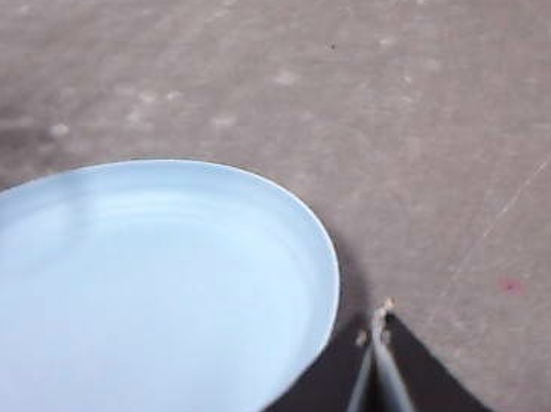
<question>Robot, is the blue plate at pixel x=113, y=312 under 40 centimetres from your finger tips? True or false?</question>
<answer>True.</answer>
